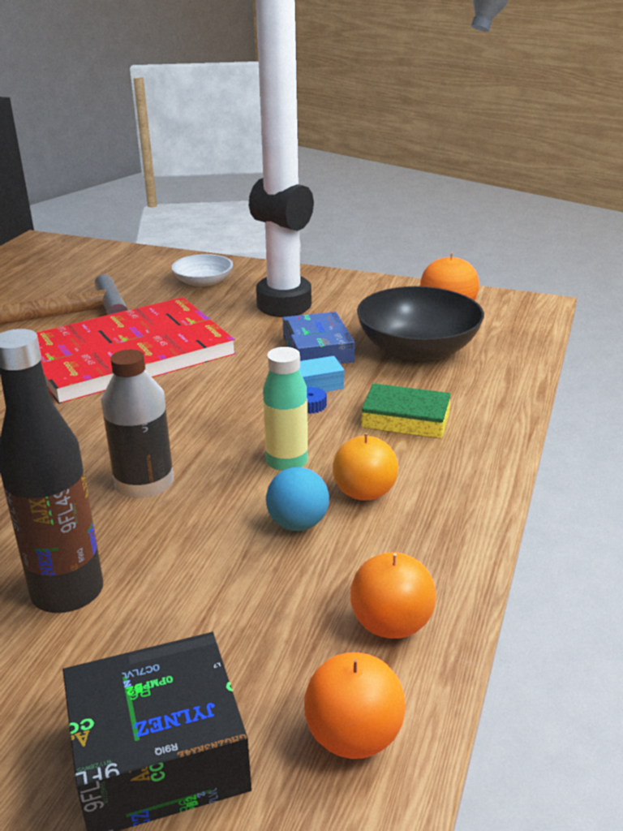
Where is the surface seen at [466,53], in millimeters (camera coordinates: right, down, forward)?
(723, -1682, 4060)

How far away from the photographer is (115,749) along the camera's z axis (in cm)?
52.8

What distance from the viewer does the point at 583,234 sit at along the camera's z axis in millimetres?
3652

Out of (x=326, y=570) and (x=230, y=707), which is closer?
(x=230, y=707)

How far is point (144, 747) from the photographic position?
1.734ft

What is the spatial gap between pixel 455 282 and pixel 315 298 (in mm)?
205

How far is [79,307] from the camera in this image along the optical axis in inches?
46.53

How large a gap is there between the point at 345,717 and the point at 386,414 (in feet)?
1.37

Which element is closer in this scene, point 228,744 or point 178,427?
point 228,744

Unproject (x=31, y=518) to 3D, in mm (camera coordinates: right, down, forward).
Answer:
(-210, 77, 652)

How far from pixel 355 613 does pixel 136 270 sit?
813mm

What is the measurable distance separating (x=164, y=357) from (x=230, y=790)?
1.915 ft

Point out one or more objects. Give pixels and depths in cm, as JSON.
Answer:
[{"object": "bottle", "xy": [136, 428], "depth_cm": 79.2}]

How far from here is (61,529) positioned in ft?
2.17

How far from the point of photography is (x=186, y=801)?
54.6 cm

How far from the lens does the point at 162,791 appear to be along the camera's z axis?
53.4 cm

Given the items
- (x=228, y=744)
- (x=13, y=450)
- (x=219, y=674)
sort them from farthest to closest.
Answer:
(x=13, y=450) > (x=219, y=674) > (x=228, y=744)

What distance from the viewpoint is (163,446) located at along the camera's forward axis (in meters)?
0.82
